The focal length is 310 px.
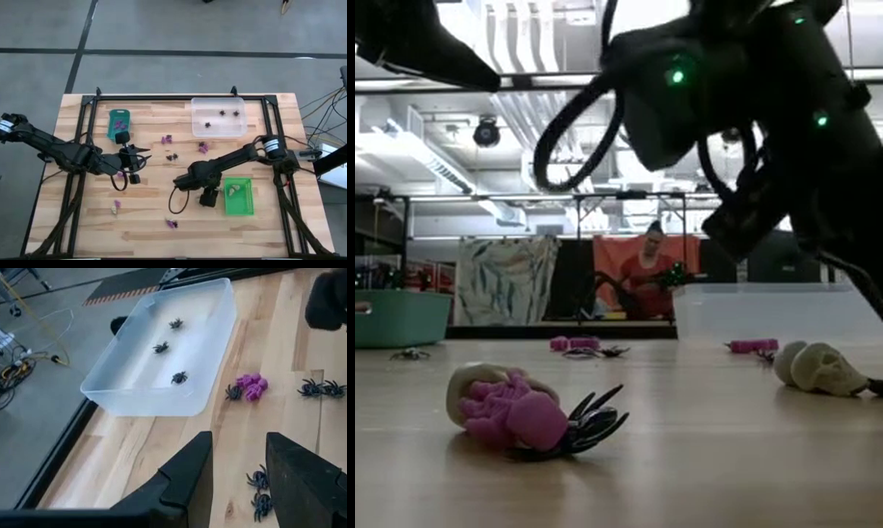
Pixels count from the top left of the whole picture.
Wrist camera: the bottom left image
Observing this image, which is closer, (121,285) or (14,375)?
(14,375)

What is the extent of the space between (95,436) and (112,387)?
0.088 m

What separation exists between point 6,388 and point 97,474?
2672mm

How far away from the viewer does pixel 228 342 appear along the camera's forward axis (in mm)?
505

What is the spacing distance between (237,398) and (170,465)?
0.346 m

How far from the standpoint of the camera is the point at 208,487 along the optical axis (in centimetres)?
8.7

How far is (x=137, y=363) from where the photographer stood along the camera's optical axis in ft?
1.875

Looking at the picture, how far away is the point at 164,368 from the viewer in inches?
20.96

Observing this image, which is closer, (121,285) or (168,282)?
(168,282)

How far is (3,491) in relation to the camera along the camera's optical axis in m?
1.901

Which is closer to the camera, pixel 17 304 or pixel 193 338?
pixel 193 338

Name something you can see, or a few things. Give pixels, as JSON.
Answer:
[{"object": "clear tray", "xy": [163, 350]}]

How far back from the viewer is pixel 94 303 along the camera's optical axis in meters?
3.272

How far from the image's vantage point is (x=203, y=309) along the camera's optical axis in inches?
23.50

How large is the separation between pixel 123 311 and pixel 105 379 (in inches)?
98.09

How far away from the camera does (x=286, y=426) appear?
352mm

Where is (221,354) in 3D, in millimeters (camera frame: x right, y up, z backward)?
(75, 69, -483)

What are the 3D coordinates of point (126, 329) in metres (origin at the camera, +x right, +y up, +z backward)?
(-0.080, 0.121, -0.559)
